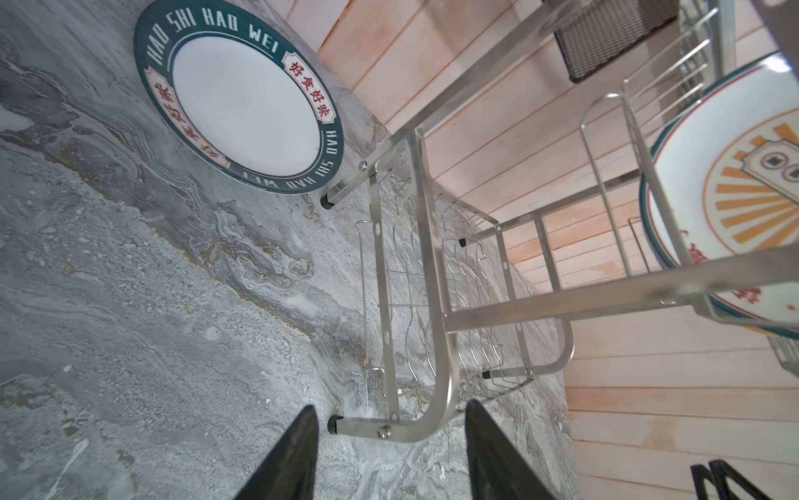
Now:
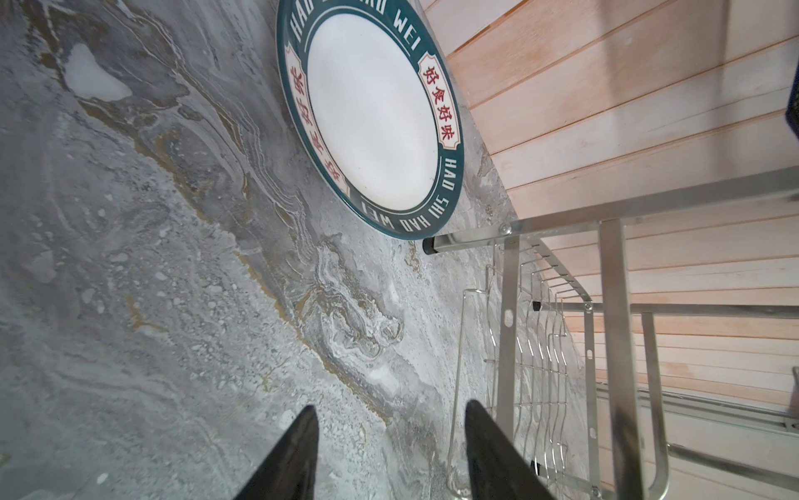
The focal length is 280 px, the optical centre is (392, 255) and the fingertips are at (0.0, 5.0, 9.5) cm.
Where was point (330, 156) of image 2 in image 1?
[207, 142]
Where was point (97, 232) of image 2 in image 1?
[28, 215]
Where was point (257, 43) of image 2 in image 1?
[128, 73]
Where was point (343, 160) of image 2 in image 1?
[220, 144]
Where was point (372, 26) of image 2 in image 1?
[229, 41]
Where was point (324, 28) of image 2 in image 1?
[184, 51]
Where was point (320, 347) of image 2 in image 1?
[232, 282]
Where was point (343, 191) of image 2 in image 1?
[222, 165]
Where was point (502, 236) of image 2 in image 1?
[363, 171]
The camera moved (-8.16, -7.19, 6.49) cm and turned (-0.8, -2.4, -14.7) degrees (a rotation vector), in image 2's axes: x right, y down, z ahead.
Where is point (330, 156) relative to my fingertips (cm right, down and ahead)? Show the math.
Match in image 1: (207, 142)
Lens distortion: small
Without the rotation = (207, 142) rotated by (0.8, 2.4, 14.7) degrees = (256, 99)
Disparity in x = 256 − 330 = -74 px
Pixels from centre = 256 − 392 = -136 px
Depth = (focal length × move right − pixels from centre × move ahead) ÷ disparity = (280 × (-8.16) − (-136) × 6.49) ÷ (-74) = (-2284.8 − (-882.64)) ÷ (-74) = -1402.16 ÷ (-74) = 18.9 cm
Right of the camera ≈ -4.2 cm
Down from the camera ≈ -6.2 cm
Offset = (right, down, depth) − fingertips = (-4.2, -6.2, 18.9) − (0.0, 5.0, 9.5) = (-4.2, -11.2, 9.4) cm
Between the fingers? no
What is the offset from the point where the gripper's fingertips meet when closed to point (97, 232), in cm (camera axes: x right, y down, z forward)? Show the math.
Match in image 1: (28, 215)
Lens distortion: small
Without the rotation = (28, 215) rotated by (0.8, 2.4, 14.7) degrees = (78, 128)
Disparity in y = 128 − 232 = -104 px
Pixels from centre = 128 − 255 = -127 px
Depth = (focal length × move down − pixels from centre × move ahead) ÷ disparity = (280 × (-7.19) − (-127) × 6.49) ÷ (-104) = (-2013.2 − (-824.23)) ÷ (-104) = -1188.97 ÷ (-104) = 11.4 cm
Right of the camera = (x − centre x) × depth ÷ focal length = (97 − 392) × 11.4 ÷ 280 = -12.0 cm
Down from the camera = (y − centre y) × depth ÷ focal length = (232 − 255) × 11.4 ÷ 280 = -0.9 cm
Offset = (right, down, depth) − fingertips = (-12.0, -0.9, 11.4) − (0.0, 5.0, 9.5) = (-12.0, -5.9, 1.9) cm
Between the fingers? no
